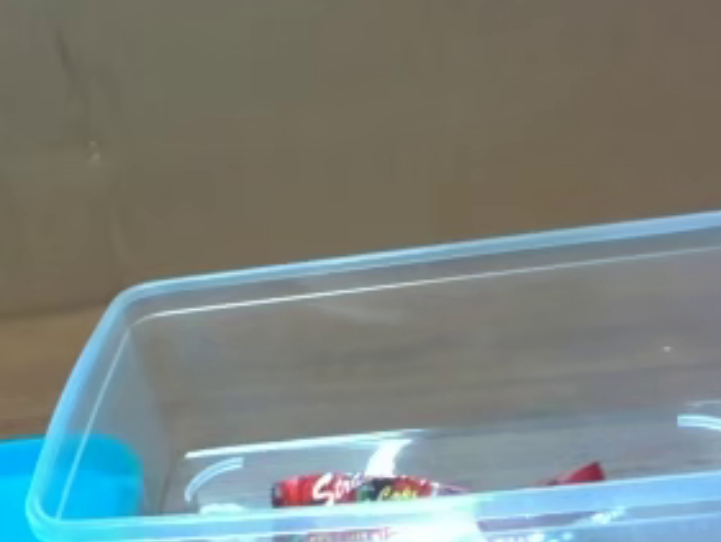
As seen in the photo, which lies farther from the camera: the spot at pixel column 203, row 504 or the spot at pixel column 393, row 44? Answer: Between the spot at pixel column 393, row 44 and the spot at pixel column 203, row 504, the one that lies farther from the camera is the spot at pixel column 393, row 44.
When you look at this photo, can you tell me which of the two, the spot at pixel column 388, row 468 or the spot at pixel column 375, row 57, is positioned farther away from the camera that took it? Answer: Comparing the spot at pixel column 375, row 57 and the spot at pixel column 388, row 468, the more distant object is the spot at pixel column 375, row 57.
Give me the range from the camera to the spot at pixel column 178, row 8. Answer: The z-distance from the camera to the spot at pixel column 178, row 8 is 55.5 centimetres.
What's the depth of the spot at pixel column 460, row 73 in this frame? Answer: The depth of the spot at pixel column 460, row 73 is 58.9 centimetres.
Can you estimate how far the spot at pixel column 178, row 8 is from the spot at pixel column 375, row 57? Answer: The vector from the spot at pixel column 375, row 57 to the spot at pixel column 178, row 8 has a length of 13.7 centimetres.
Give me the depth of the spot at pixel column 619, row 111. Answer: From where the picture was taken, the spot at pixel column 619, row 111 is about 61.0 centimetres away.
